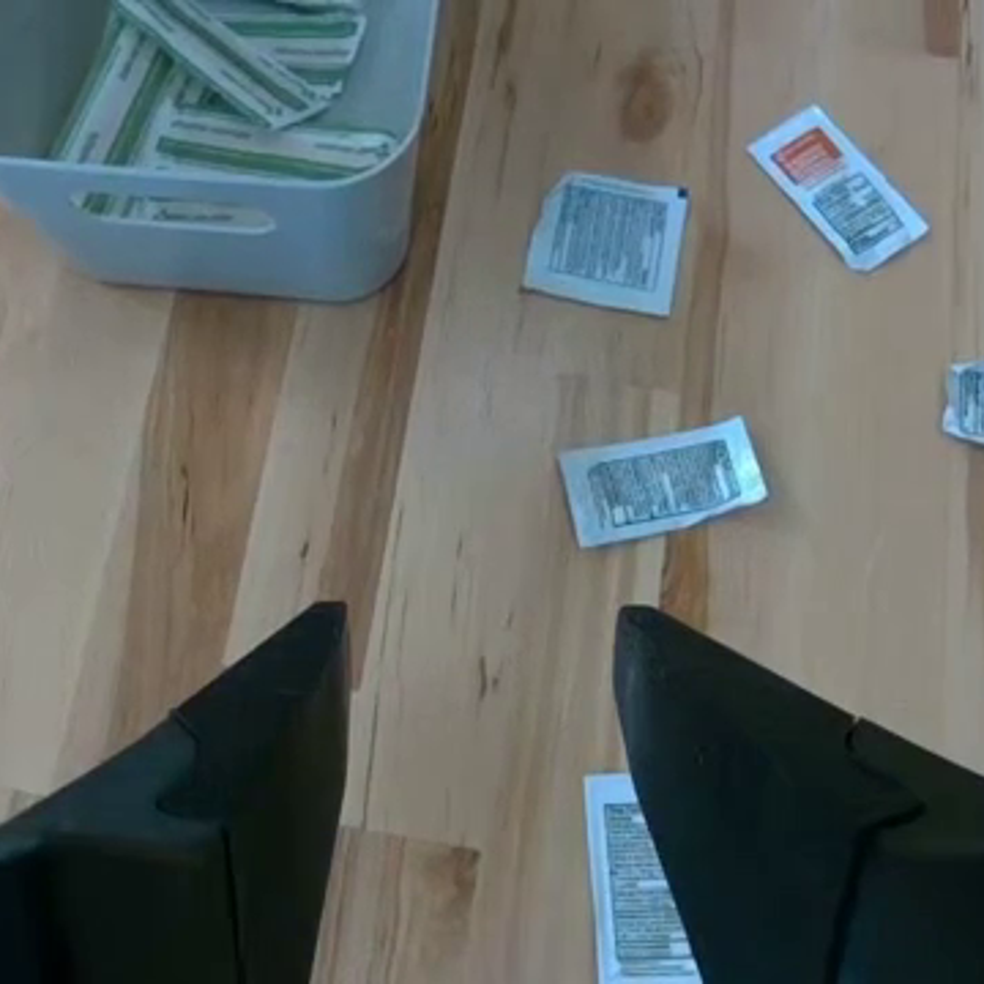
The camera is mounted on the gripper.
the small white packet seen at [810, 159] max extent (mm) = 60
